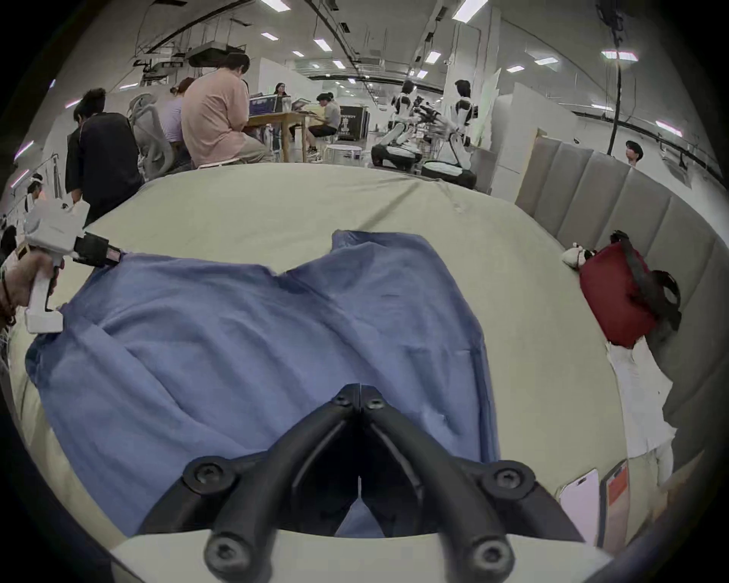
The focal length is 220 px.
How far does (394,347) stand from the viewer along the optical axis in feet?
0.57

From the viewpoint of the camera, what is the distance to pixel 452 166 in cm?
227.7

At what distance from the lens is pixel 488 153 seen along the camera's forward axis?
2.38 meters

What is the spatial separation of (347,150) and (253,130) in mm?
1310

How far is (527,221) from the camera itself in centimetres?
58.4

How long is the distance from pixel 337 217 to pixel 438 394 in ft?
1.06

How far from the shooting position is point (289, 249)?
27.8 centimetres

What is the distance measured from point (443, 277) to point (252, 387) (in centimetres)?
23.2

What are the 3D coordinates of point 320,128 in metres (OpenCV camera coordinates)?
(-0.774, -2.880, 3.049)

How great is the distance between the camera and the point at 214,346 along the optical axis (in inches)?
5.91

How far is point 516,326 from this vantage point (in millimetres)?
225

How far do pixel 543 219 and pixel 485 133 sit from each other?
2.84m

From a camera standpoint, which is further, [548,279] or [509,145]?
[509,145]

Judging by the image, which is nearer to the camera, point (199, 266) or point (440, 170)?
point (199, 266)

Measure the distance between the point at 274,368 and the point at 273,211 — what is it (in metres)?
0.32

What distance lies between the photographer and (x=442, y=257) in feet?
1.02

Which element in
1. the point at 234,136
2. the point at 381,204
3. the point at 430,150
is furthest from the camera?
the point at 430,150

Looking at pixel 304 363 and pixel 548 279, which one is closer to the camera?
pixel 304 363

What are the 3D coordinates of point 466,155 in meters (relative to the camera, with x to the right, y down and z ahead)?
(1.278, -1.713, 2.173)

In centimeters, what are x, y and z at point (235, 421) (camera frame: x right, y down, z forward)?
(-9.0, 9.1, 11.6)

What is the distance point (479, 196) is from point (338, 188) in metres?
0.54

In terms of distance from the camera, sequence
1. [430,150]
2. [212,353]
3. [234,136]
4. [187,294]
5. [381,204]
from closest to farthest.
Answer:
1. [212,353]
2. [187,294]
3. [381,204]
4. [234,136]
5. [430,150]

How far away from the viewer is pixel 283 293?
0.682 feet
